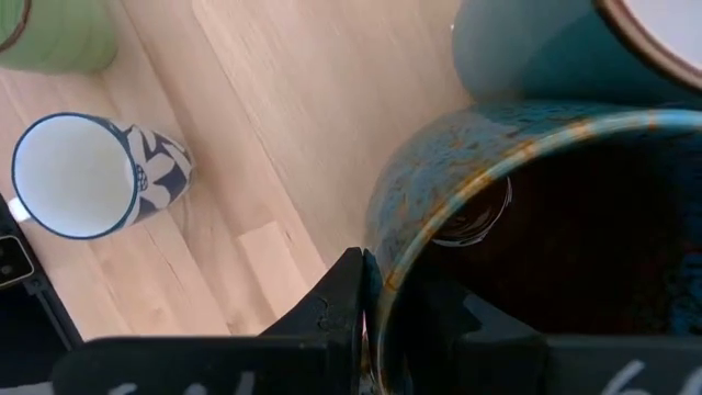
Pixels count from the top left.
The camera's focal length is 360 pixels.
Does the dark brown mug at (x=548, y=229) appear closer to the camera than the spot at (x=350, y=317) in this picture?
No.
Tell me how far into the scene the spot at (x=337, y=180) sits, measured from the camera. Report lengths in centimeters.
Roughly 19.3 cm.
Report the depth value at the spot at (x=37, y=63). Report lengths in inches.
Roughly 10.3 in.
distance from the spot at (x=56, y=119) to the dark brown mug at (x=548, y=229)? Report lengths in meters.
Roughly 0.301 m.
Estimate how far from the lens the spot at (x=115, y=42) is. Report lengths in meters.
Roughly 0.325 m.
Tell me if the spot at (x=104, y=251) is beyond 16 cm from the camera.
Yes.
